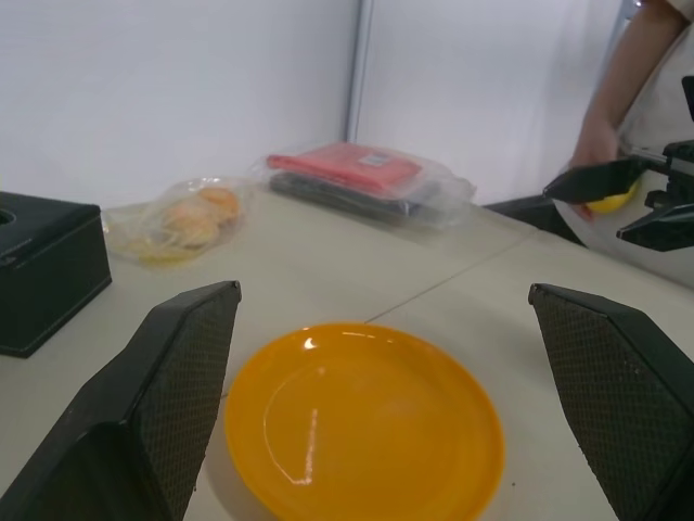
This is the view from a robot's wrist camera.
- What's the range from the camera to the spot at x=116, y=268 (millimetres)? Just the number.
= 485
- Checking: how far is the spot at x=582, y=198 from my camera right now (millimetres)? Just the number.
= 354
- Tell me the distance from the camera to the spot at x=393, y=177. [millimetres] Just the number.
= 708
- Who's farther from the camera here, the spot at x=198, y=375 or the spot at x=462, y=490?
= spot at x=462, y=490
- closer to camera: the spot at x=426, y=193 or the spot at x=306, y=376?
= spot at x=306, y=376
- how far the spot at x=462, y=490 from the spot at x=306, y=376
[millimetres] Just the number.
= 145
